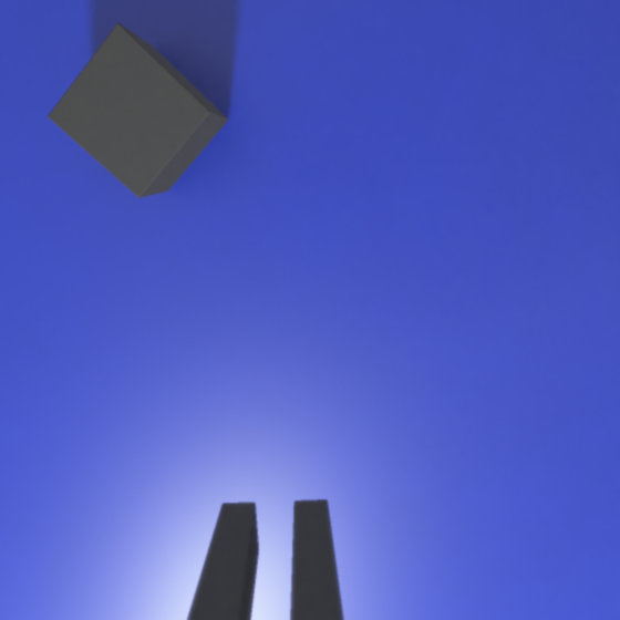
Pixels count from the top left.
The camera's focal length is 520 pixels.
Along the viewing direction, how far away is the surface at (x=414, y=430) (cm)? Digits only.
28.9
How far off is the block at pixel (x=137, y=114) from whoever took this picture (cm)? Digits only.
20.1
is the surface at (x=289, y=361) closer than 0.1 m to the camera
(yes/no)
No.
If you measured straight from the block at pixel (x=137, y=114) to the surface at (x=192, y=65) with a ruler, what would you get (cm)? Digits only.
5.3
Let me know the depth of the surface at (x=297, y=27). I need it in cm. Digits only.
23.3
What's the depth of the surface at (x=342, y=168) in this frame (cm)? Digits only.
25.0
